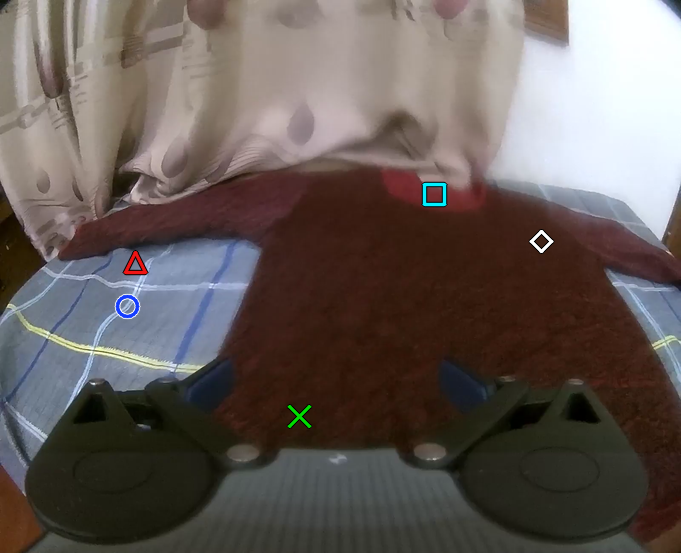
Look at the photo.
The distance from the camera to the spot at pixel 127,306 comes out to 30.3 cm.
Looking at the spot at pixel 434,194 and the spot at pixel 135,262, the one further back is the spot at pixel 434,194.
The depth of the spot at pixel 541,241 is 36.0 cm.
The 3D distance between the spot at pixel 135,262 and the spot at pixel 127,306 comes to 9.2 cm.
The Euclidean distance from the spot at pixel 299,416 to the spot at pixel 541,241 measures 36.8 cm.
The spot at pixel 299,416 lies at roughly 19.9 cm from the camera.
